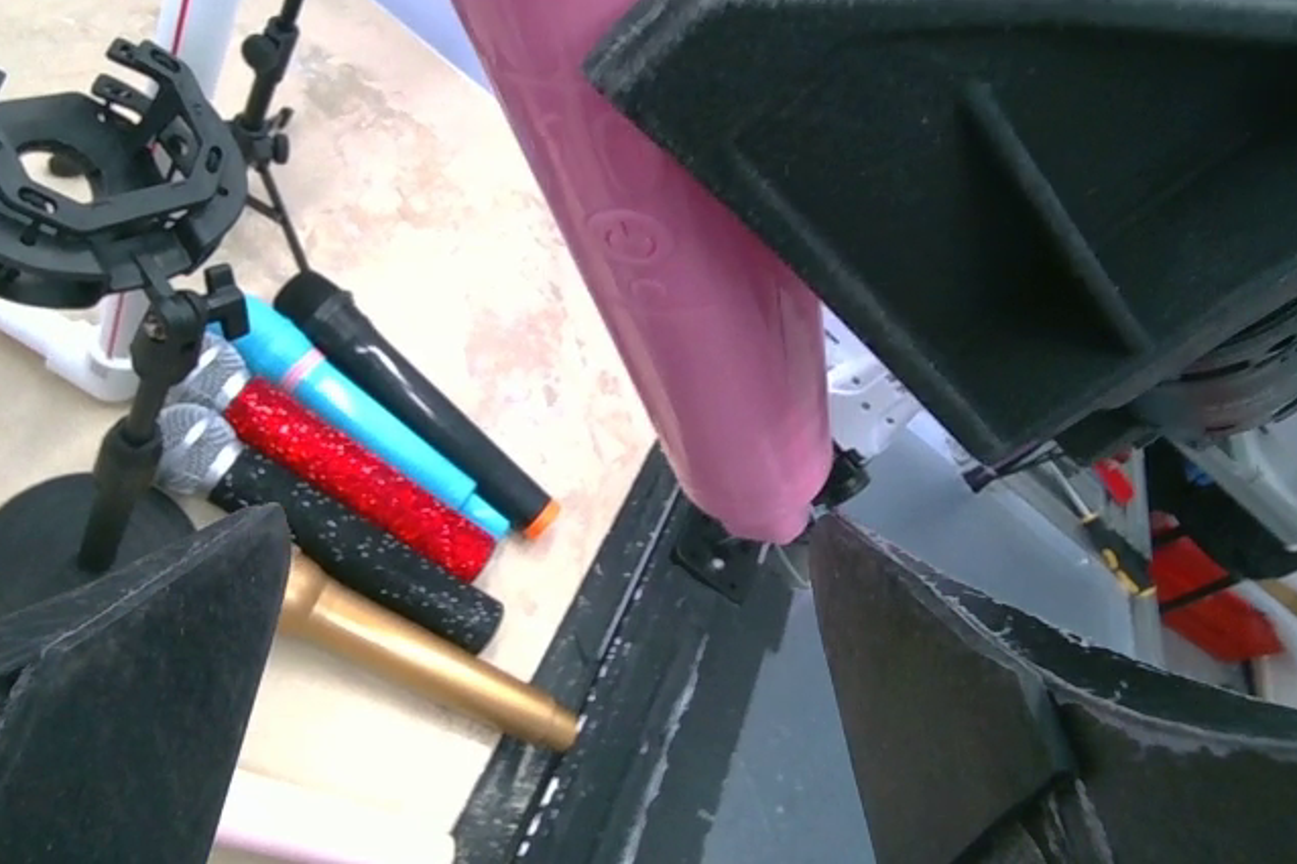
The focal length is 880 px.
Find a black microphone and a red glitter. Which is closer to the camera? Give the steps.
Black microphone: pixel (312, 303), depth: about 58.5 cm
Red glitter: pixel (271, 421), depth: about 52.6 cm
Compare the depths: 52.6 < 58.5
Answer: red glitter
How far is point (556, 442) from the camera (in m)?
0.686
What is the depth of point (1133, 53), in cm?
8.9
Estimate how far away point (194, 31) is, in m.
0.335
